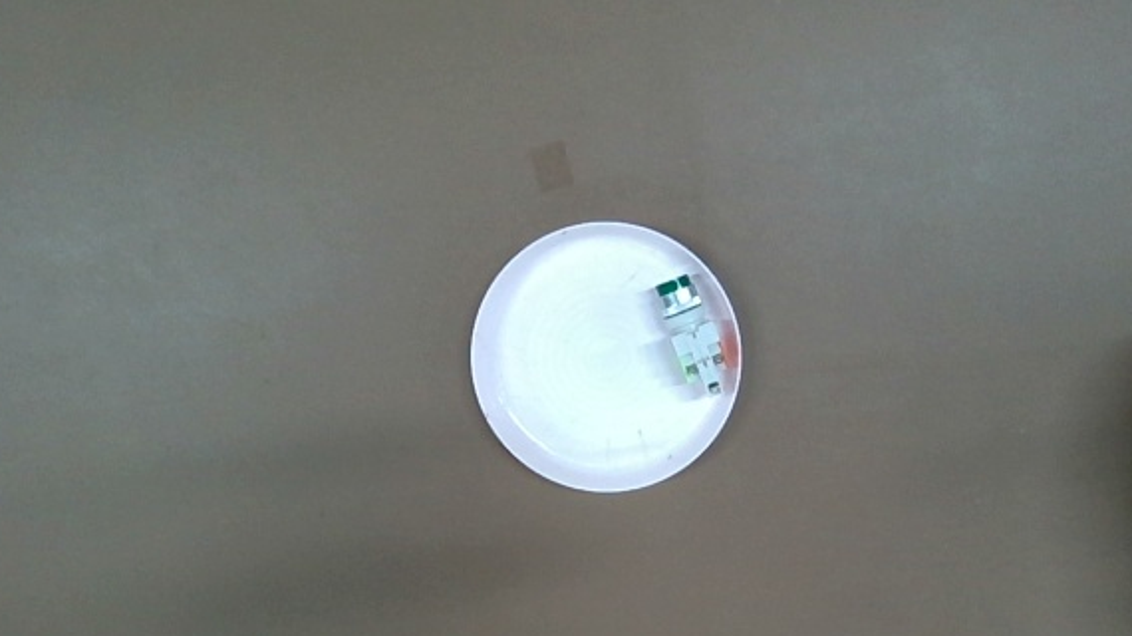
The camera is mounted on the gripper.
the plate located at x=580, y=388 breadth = 186 mm
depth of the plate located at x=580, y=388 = 547 mm
